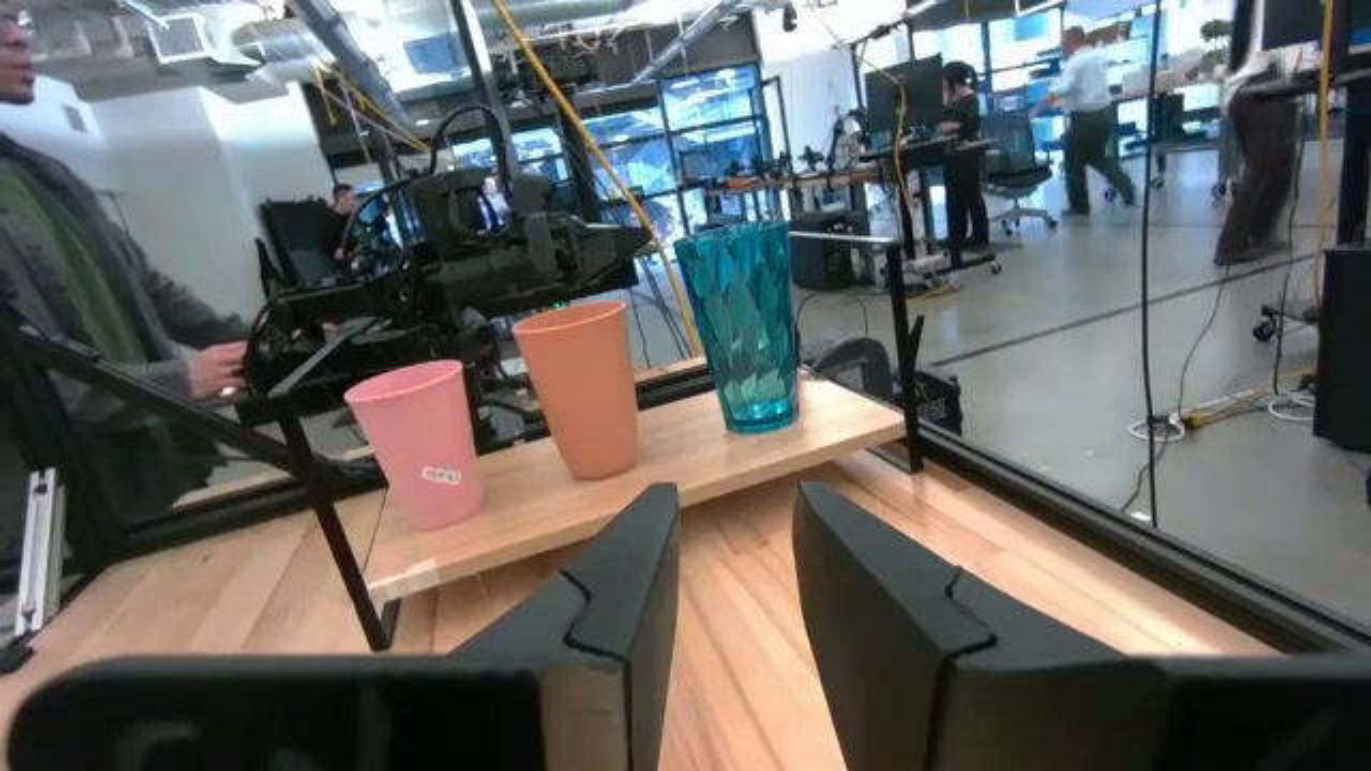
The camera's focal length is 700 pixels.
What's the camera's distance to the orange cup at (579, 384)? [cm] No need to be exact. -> I'd say 50cm.
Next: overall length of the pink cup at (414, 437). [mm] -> Best guess, 123mm.
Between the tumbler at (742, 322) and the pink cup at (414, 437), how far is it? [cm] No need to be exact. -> About 25cm.
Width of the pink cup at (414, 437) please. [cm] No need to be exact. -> Close to 7cm.
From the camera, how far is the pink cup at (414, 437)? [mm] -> I'd estimate 472mm.
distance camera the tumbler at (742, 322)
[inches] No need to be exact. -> The tumbler at (742, 322) sits about 21in away.
